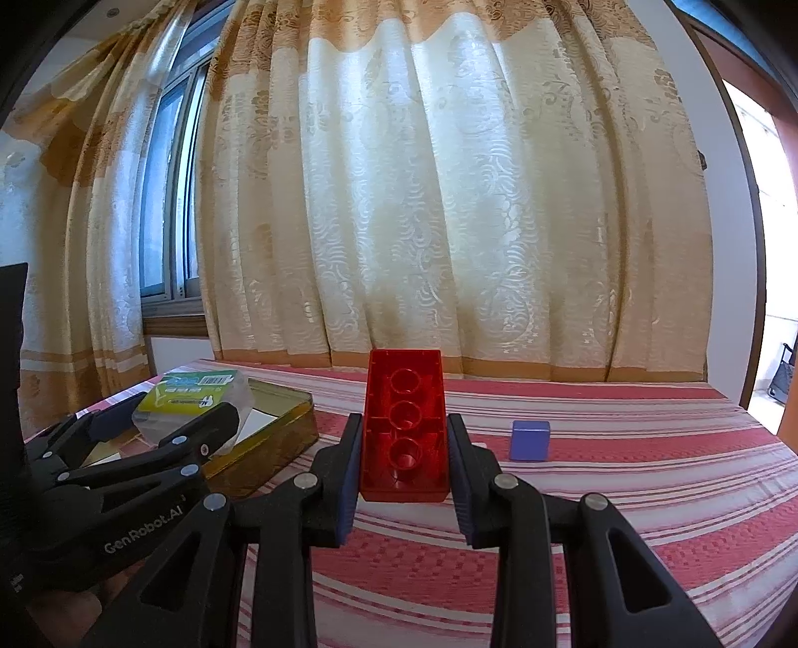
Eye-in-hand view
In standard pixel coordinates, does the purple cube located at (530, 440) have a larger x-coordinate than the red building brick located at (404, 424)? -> yes
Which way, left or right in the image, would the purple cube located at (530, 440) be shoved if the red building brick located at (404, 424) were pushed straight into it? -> right
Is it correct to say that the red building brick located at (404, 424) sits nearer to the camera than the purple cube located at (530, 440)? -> yes
